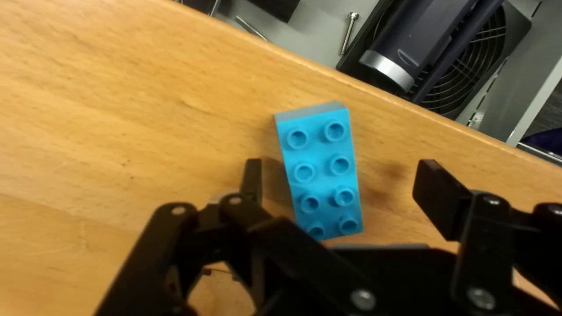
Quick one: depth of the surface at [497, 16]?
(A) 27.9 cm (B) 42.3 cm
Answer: A
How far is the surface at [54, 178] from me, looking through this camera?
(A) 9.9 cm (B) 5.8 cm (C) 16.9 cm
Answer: C
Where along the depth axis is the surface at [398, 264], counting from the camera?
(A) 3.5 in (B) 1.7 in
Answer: A
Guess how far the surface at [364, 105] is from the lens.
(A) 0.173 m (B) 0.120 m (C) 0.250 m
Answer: A
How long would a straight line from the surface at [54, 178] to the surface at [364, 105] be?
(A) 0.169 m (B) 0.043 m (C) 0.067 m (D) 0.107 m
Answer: A
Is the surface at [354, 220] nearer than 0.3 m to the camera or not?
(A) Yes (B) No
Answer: A
